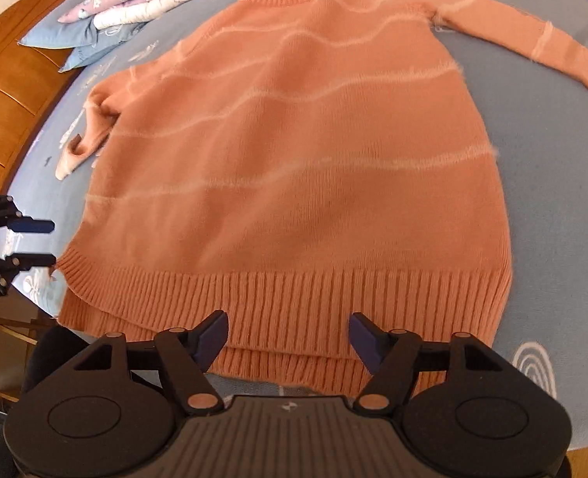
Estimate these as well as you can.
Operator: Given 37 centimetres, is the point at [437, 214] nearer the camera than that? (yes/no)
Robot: Yes
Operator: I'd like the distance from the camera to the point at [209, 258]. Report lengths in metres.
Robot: About 0.216 metres
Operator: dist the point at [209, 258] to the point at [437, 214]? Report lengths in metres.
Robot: About 0.166 metres
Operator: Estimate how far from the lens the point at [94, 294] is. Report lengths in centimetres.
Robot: About 24.7 centimetres
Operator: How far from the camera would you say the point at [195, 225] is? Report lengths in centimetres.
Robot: About 23.0 centimetres
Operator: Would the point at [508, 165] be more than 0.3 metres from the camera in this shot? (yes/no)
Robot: No
